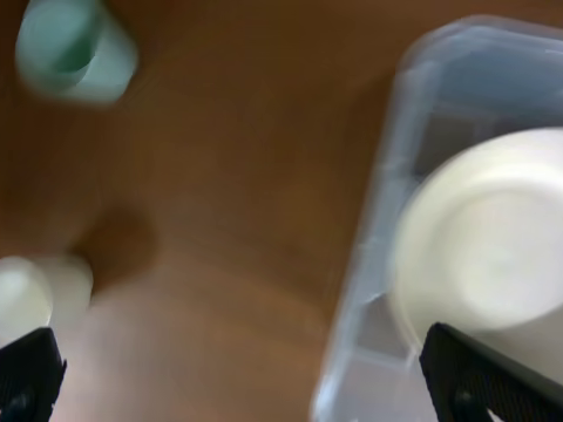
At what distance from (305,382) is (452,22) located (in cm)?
36.7

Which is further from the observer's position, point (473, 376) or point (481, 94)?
point (481, 94)

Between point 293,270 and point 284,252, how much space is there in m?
0.020

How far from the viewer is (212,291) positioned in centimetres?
38.9

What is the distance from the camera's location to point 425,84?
23.7 cm

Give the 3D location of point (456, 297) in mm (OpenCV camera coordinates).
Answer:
(150, 74, 340)

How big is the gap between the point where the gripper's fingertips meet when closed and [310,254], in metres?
0.287

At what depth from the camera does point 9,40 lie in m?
0.396

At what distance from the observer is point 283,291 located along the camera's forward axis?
0.383 meters

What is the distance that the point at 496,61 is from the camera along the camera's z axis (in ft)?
0.819

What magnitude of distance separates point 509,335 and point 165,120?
371 mm

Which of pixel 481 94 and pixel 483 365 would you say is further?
pixel 481 94

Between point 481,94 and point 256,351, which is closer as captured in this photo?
point 481,94

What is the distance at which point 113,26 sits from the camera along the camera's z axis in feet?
1.137

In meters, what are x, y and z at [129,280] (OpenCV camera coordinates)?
(-0.164, 0.075, 0.397)

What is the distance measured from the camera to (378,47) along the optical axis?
361 millimetres

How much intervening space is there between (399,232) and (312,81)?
0.165 meters

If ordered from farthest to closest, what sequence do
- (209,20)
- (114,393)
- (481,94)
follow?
(114,393) → (209,20) → (481,94)

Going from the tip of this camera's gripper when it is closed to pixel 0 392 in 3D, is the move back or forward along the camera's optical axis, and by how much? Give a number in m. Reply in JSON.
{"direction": "back", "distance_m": 0.027}

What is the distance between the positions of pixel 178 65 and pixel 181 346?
29.3 cm

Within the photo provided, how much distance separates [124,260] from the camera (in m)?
0.396

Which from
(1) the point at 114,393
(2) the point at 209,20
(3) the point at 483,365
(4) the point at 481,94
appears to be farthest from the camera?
(1) the point at 114,393

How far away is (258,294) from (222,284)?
0.039 m

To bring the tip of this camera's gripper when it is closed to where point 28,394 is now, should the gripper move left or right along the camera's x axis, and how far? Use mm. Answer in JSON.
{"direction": "left", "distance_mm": 45}

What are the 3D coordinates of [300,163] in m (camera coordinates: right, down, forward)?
(0.018, -0.046, 0.374)

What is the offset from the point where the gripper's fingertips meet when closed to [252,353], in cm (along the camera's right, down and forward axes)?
(-2.0, 11.2, 29.4)

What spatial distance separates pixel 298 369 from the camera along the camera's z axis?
38.5 cm
